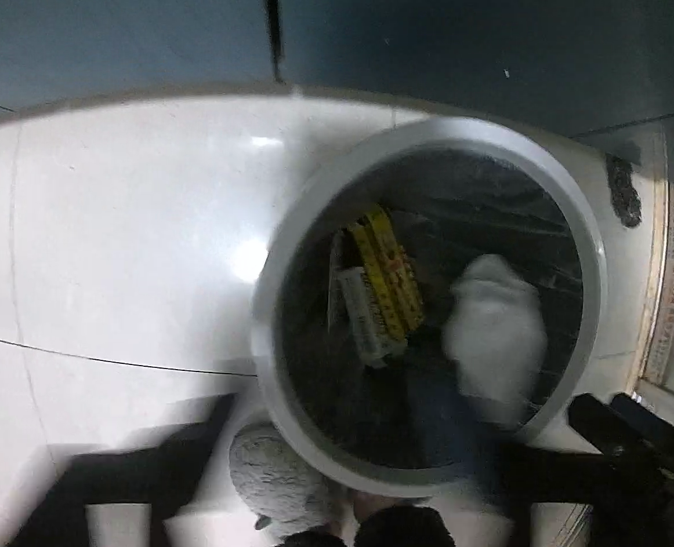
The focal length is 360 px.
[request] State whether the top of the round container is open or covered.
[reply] Open
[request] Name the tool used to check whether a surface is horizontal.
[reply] A spirit level
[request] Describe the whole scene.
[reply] A round bin with a pale rim and a dark lining stands on a shiny, light tiled floor, with a yellow printed packet and a white crumpled item inside. A grey fuzzy slipper is beside it at the bottom, and dark panels run along the top. Blurry dark shapes, probably parts of the gripper, show along the lower edge.
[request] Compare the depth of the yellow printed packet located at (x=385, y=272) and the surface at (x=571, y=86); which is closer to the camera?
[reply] surface at (x=571, y=86)
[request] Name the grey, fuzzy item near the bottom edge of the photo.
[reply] A fuzzy slipper
